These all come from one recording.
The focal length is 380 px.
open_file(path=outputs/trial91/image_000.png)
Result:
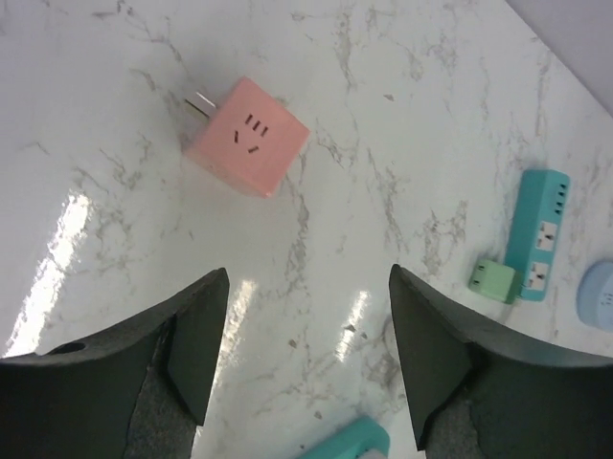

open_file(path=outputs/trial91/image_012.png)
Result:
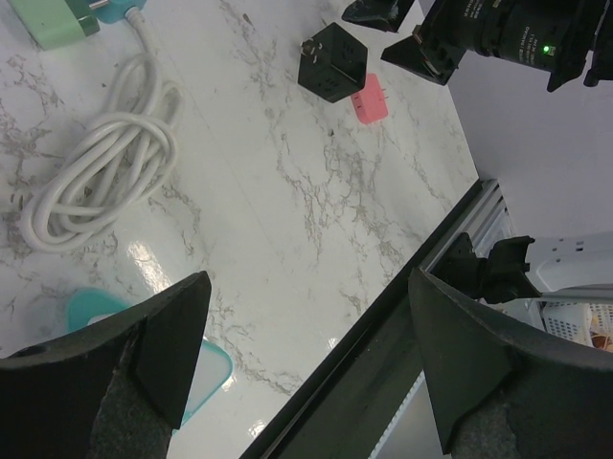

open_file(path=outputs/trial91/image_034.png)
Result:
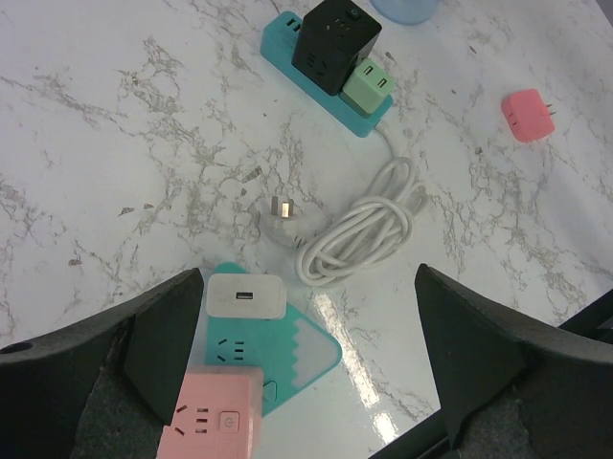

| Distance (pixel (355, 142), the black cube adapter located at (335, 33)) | 12 cm |
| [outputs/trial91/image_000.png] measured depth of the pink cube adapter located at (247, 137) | 24 cm |
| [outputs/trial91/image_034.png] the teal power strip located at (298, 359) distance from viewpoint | 31 cm |
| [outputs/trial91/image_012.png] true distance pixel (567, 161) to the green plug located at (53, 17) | 81 cm |
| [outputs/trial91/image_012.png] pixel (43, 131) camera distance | 28 cm |
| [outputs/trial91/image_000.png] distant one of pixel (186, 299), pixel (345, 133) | pixel (345, 133) |
